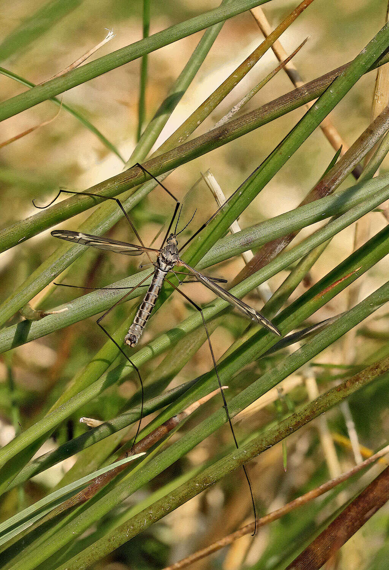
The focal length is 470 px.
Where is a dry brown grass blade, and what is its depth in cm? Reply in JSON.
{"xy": [299, 83], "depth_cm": 8.2}
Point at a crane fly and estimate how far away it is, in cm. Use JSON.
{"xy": [157, 282], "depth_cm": 6.5}
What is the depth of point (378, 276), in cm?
8.6
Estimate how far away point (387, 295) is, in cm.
5.6
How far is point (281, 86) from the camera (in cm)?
8.6
